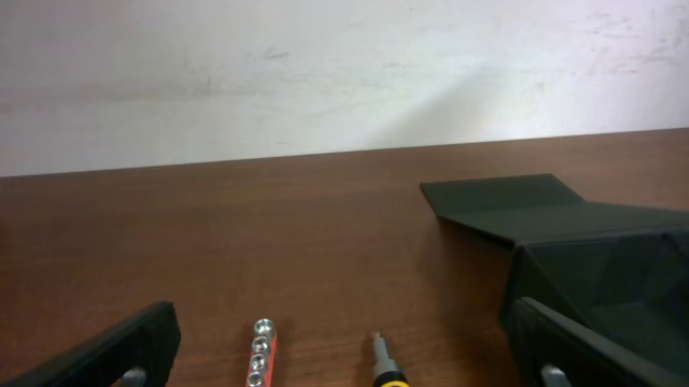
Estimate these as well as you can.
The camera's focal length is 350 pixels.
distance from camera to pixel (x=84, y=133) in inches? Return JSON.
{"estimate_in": 22.2}
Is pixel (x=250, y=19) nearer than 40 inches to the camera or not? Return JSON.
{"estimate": true}
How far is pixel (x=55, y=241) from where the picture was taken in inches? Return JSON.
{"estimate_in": 16.5}
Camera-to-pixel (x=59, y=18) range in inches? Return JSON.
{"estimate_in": 19.3}
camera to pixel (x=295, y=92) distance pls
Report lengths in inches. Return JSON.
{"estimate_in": 22.9}
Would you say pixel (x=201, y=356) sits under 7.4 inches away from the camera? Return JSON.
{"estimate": false}
